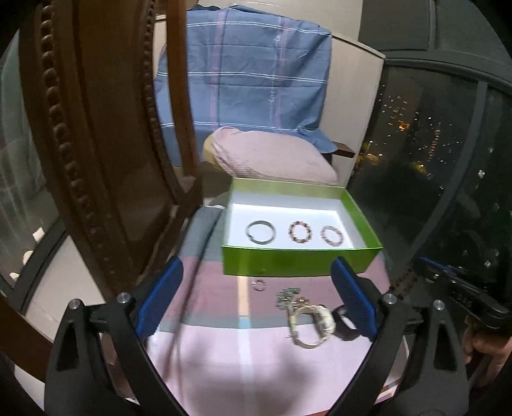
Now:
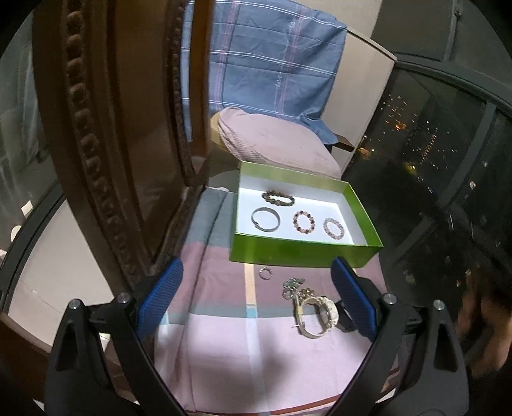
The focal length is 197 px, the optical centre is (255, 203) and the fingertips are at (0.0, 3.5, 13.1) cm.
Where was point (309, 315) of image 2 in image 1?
[304, 324]
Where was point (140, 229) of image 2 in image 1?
[125, 241]
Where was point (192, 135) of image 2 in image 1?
[181, 156]
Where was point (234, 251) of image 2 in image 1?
[228, 264]
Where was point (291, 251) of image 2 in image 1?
[286, 261]
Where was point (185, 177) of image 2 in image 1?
[173, 195]
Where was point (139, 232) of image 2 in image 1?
[123, 243]
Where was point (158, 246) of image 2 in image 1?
[146, 257]
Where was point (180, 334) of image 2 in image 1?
[173, 343]
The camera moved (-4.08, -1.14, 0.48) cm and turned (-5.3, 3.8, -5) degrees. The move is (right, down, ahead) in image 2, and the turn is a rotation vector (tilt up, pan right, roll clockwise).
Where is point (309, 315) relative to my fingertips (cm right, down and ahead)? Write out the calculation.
In image 1: (304, 324)
Lens distortion: large, but it mostly cancels out here
Without the rotation = (304, 324) rotated by (5.3, -3.8, 5) degrees = (279, 302)
Parallax in x = 279 - 309 = -30 px
Pixels from centre = 279 - 255 = 24 px
Depth = (focal length * move right - pixels from centre * move ahead) / parallax = (197 * (-4.08) - 24 * 0.48) / (-30) = (-803.76 - 11.52) / (-30) = -815.28 / (-30) = 27.2 cm
Right of the camera: about 8.6 cm
Down from the camera: about 18.0 cm
Offset = (right, down, depth) - fingertips = (8.6, 18.0, 27.2) - (0.0, 3.5, 13.1) = (8.6, 14.5, 14.1) cm
Between the fingers? no
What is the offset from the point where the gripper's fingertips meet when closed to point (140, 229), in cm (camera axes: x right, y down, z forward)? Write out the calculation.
In image 1: (125, 241)
Lens distortion: too large to triangulate
Depth by eye: about 14.7 cm
Right of the camera: about -9.8 cm
Down from the camera: about 2.2 cm
Offset = (right, down, depth) - fingertips = (-9.8, 2.2, 14.7) - (0.0, 3.5, 13.1) = (-9.8, -1.3, 1.6) cm
Between the fingers? no
